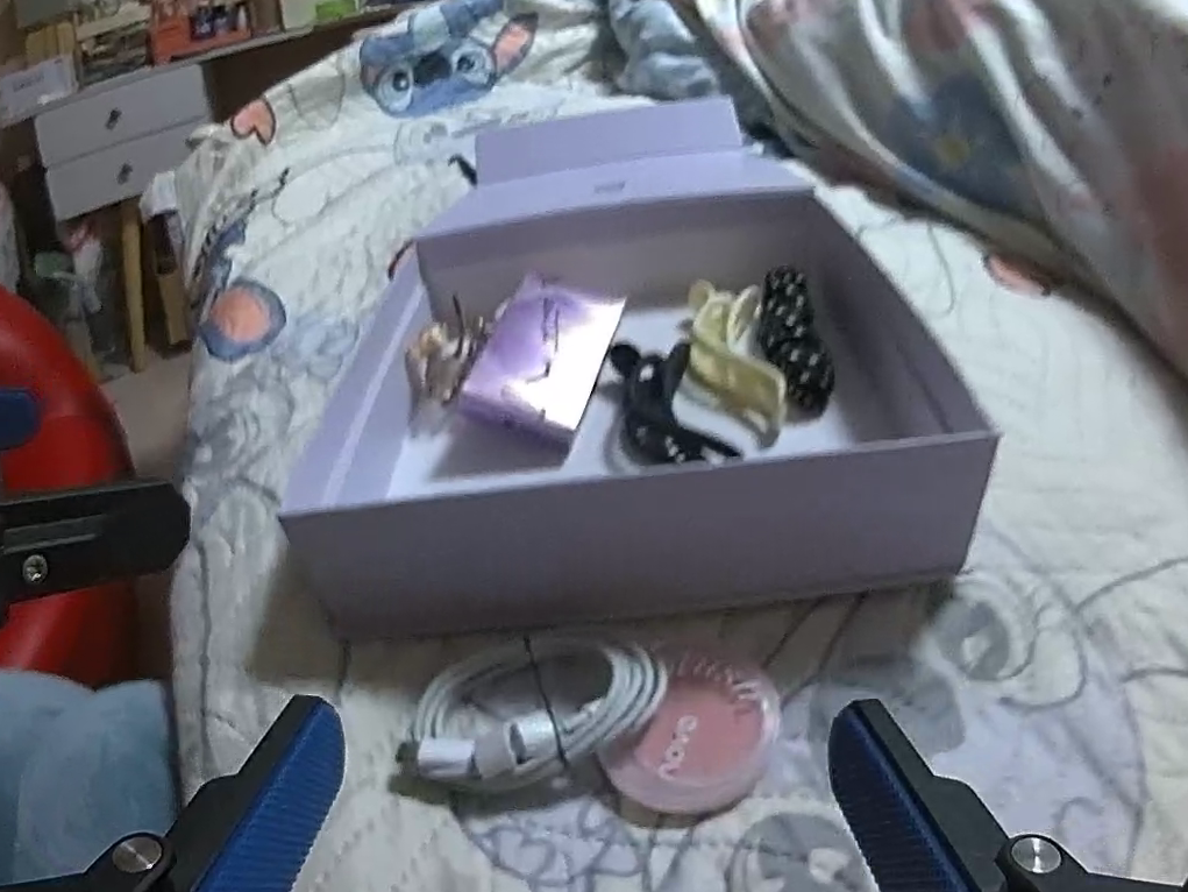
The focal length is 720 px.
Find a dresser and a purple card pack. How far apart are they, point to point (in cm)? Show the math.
Dresser: pixel (126, 132), depth ≈ 111.8 cm
Purple card pack: pixel (545, 359), depth ≈ 29.8 cm
Gap across the image ≈ 118.8 cm
Depth gap = 111.8 - 29.8 = 82.0 cm
Total distance = √(gap across the image² + depth gap²) = √(118.8² + 82.0²) = 144.4 cm
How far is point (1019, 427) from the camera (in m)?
0.271
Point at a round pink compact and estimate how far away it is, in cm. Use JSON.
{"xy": [690, 737], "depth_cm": 19.7}
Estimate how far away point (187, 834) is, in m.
0.073
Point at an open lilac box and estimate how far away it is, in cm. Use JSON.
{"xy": [638, 563], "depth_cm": 21.5}
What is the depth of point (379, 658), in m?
0.228
